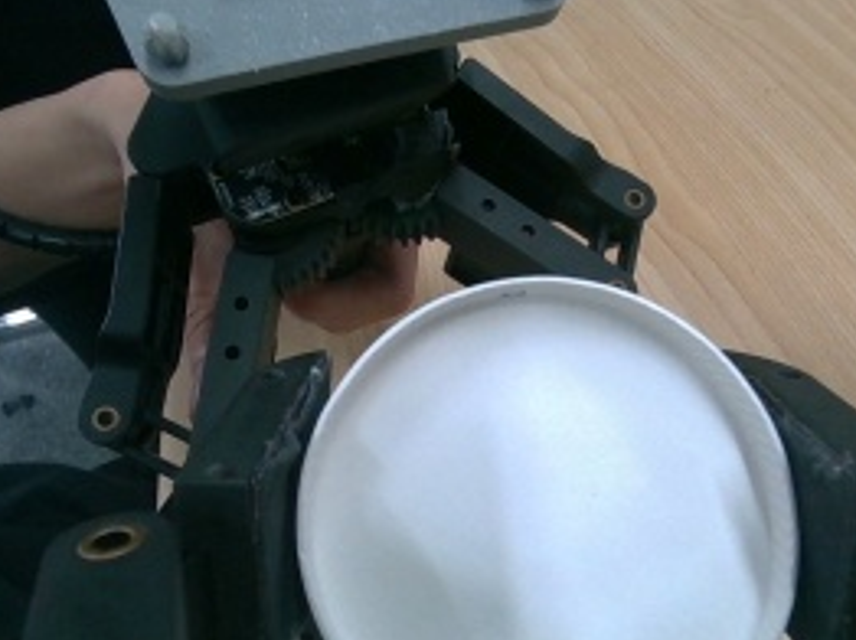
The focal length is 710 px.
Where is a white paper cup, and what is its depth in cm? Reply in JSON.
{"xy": [550, 520], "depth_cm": 7.5}
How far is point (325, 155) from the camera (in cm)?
14.3
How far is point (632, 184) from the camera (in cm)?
16.4
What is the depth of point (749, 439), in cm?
7.7
